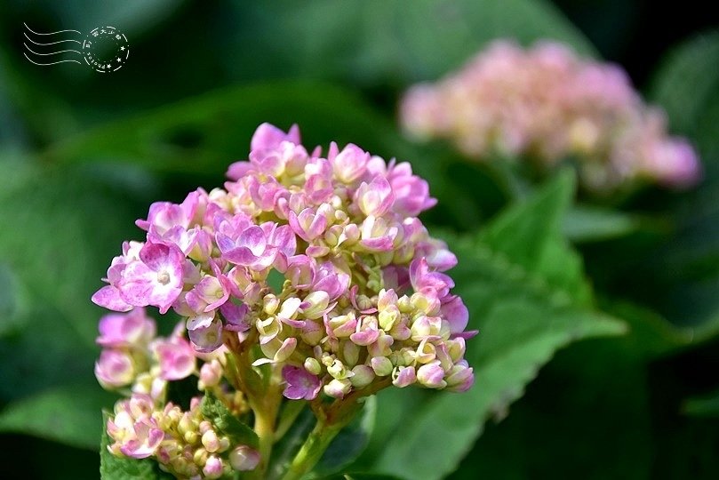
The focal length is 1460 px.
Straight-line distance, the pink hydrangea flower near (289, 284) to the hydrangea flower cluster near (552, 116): 0.227 metres.
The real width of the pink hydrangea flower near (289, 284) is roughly 0.081 metres.
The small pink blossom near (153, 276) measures 0.016 metres across.
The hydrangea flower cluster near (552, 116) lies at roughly 0.534 metres from the camera.
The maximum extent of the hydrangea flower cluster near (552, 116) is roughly 0.107 metres.
